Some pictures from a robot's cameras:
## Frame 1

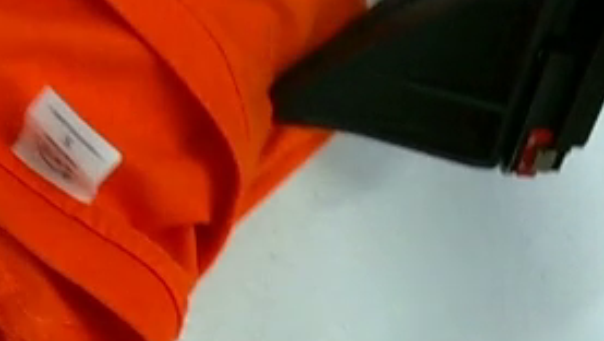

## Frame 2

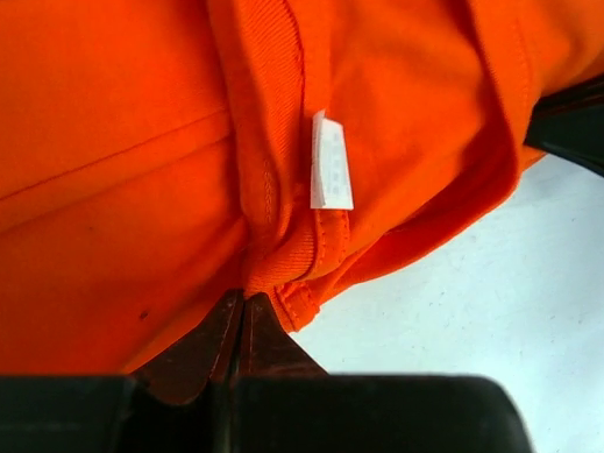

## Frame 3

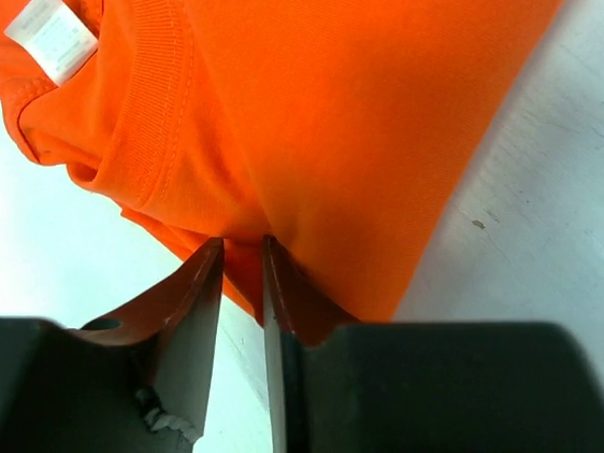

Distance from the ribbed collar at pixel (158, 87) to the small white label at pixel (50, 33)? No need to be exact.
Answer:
7 cm
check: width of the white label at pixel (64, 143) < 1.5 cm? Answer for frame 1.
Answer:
no
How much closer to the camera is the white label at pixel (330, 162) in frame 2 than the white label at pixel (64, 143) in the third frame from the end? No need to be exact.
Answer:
9 cm
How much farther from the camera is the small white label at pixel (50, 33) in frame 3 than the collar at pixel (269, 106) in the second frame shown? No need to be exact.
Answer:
5 cm
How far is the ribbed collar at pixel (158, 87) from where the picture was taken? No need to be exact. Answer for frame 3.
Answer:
14 cm
